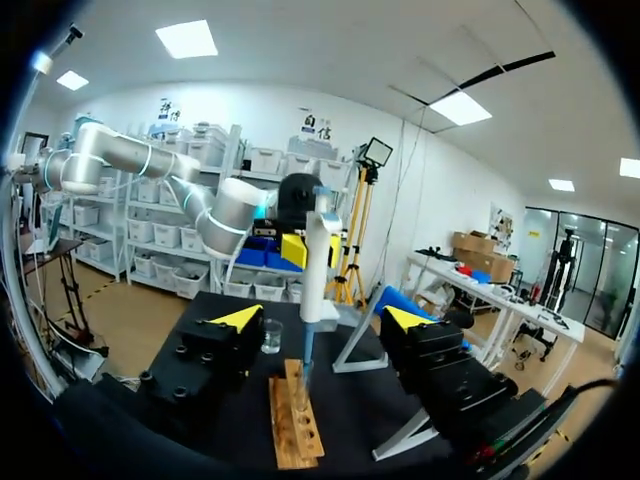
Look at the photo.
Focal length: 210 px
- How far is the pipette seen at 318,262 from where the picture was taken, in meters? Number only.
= 0.202
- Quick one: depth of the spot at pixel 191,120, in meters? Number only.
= 1.952
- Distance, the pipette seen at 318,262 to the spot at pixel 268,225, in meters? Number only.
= 0.110
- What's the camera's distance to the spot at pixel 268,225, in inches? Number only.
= 10.9
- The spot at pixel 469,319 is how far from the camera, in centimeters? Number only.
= 126.2
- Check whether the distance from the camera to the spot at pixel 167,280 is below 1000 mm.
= No
